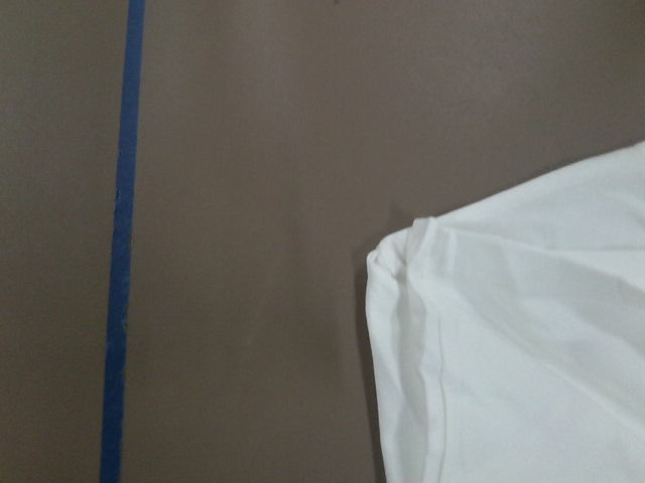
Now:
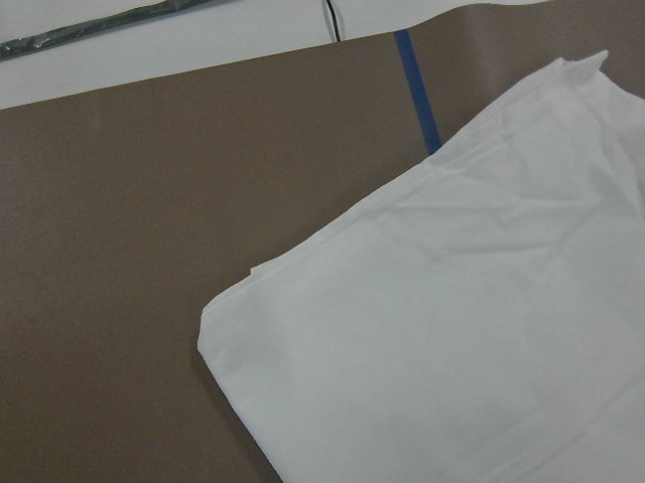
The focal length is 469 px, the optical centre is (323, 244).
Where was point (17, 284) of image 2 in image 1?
out of view
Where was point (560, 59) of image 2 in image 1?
out of view
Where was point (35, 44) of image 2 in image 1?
out of view
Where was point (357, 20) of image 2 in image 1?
out of view
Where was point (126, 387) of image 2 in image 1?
out of view
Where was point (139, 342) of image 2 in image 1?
out of view
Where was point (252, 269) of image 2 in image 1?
out of view
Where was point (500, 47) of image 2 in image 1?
out of view
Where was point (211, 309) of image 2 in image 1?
out of view
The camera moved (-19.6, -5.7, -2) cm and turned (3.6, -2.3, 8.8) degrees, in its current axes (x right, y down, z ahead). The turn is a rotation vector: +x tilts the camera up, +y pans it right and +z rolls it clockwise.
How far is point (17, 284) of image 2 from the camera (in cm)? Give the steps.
In image 1: out of view, so can't triangulate
Estimated depth ≈ 31.3 cm
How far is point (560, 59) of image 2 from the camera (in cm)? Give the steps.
In image 1: out of view, so can't triangulate
Estimated depth ≈ 33.1 cm
